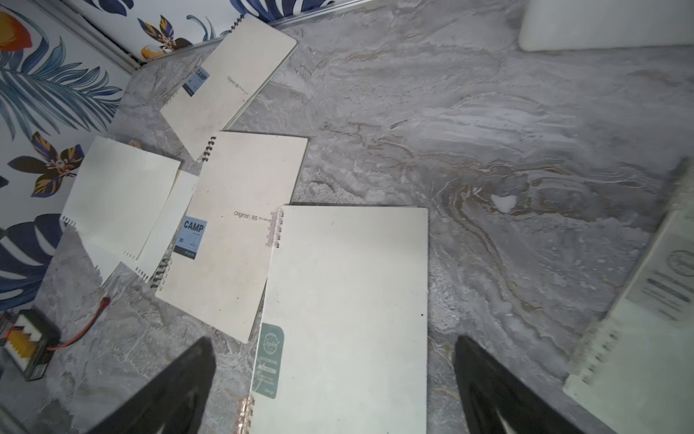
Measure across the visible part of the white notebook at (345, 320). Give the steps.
Physical span ≈ 19.0 cm
Edge pixels: (261, 319), (426, 321)
Span in the image = √((426 - 261)² + (321 - 319)²) = 165 px
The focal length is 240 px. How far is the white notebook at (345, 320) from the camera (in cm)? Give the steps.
Depth = focal length × physical span / span in the image = 240 × 19.0 / 165 = 27.6 cm
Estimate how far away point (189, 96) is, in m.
0.497
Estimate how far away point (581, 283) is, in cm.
20.6
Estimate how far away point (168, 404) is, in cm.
7.0
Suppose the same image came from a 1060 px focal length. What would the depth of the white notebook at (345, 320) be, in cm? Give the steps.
Depth = focal length × physical span / span in the image = 1060 × 19.0 / 165 = 122.1 cm
